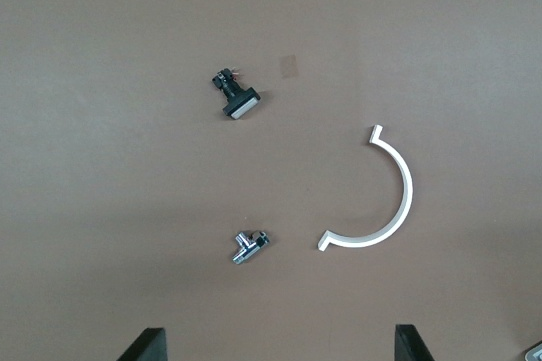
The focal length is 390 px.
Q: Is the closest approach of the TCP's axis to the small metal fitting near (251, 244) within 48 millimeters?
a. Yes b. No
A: b. No
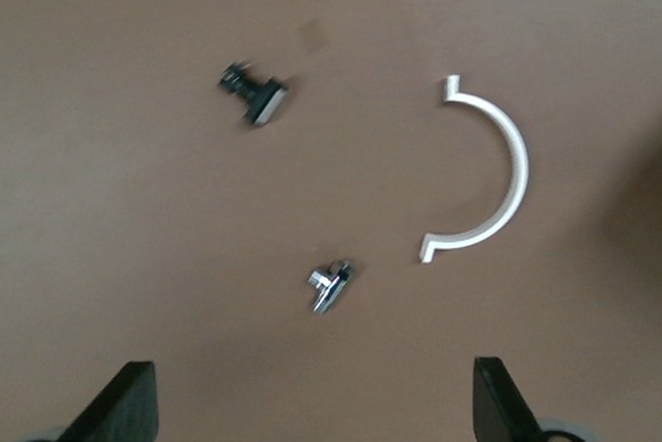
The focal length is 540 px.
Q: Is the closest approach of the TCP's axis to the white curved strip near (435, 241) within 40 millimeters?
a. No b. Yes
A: a. No
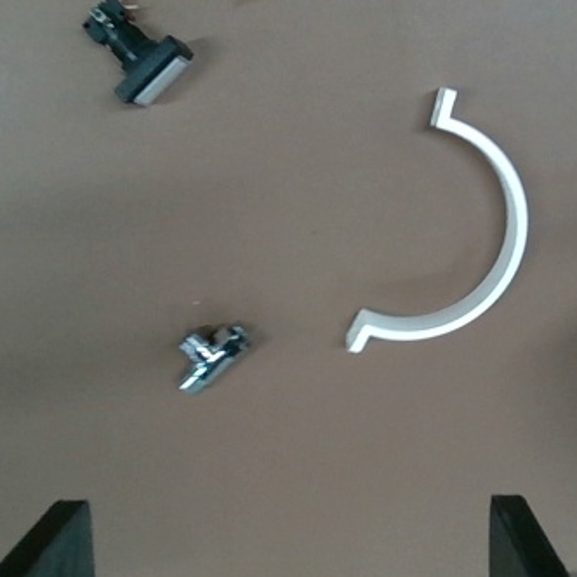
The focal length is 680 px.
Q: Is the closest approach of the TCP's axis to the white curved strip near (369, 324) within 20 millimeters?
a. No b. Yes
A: a. No
